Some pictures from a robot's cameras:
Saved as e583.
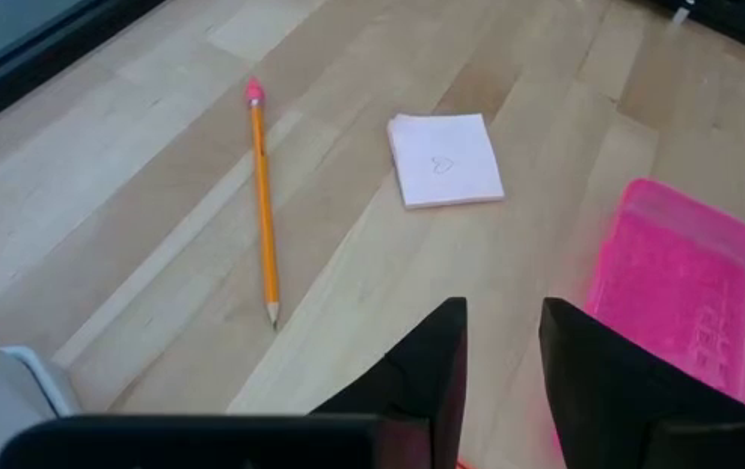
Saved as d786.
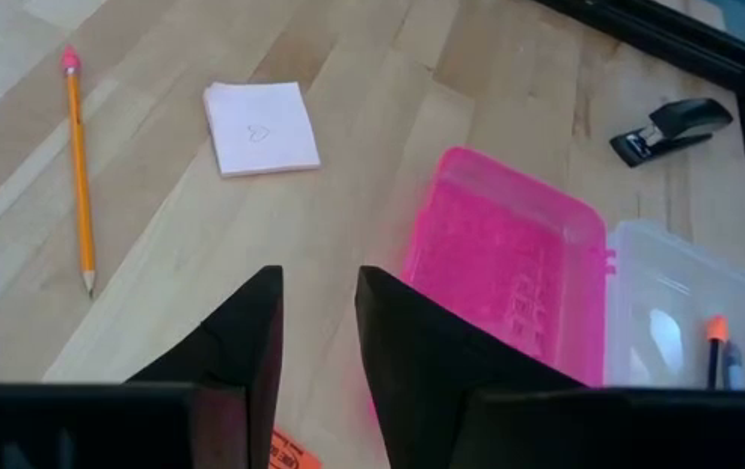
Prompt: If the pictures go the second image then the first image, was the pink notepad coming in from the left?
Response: yes

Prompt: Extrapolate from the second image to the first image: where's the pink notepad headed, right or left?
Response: right

